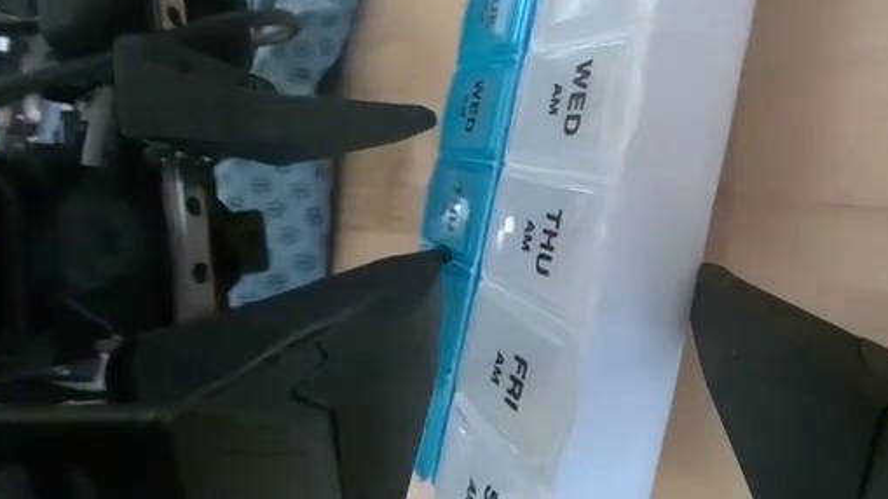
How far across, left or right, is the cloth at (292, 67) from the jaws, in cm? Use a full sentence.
Lining my fingers up with the cloth at (292, 67) takes a sideways move of 12.1 centimeters to the left.
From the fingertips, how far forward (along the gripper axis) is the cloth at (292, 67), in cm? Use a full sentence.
The forward distance from the fingertips along the approach axis to the cloth at (292, 67) is 19.0 centimeters.
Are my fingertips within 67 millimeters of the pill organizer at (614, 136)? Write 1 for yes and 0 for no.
1
